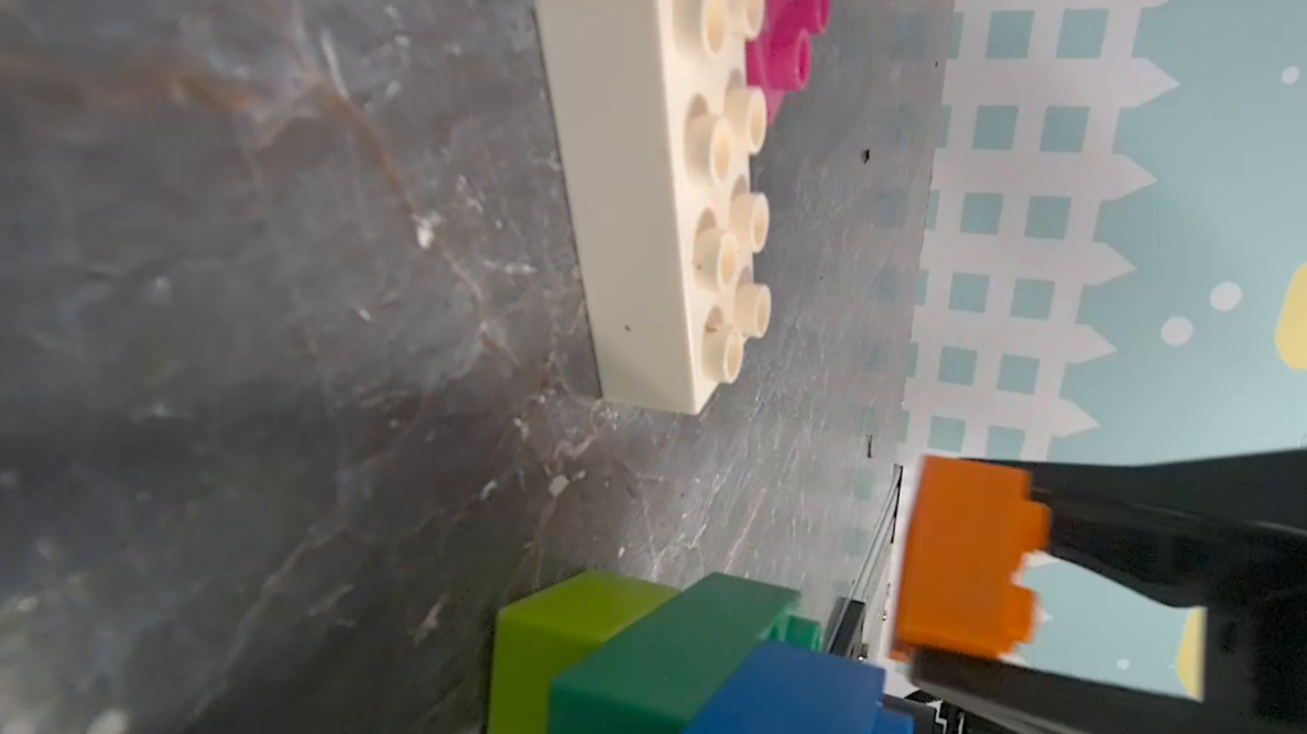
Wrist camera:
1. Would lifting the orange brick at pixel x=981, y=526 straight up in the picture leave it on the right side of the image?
yes
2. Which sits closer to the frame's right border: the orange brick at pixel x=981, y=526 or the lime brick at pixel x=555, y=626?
the orange brick
